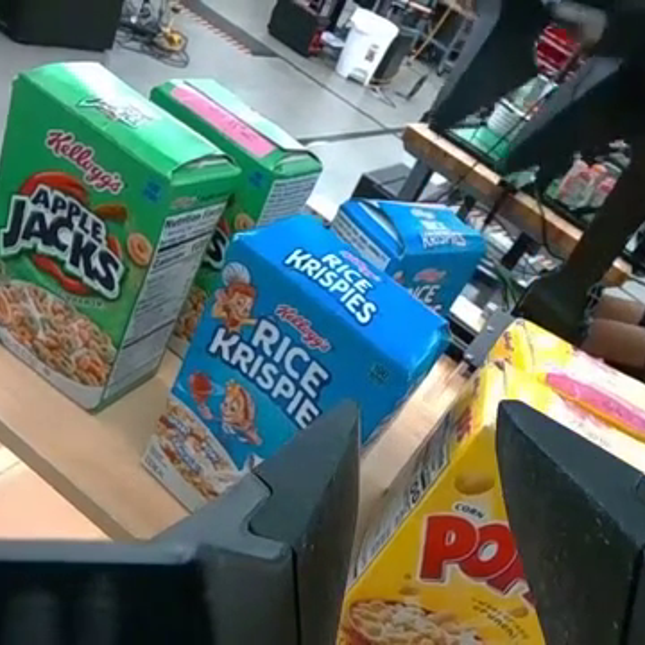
- Should the camera swing right or left to carry the yellow cereal box at x=541, y=355 away from the centre of the view?
[1] right
[2] left
- 2
- Which border of the image, right or left, is farther from the green box at x=115, y=180?
[1] right
[2] left
- 1
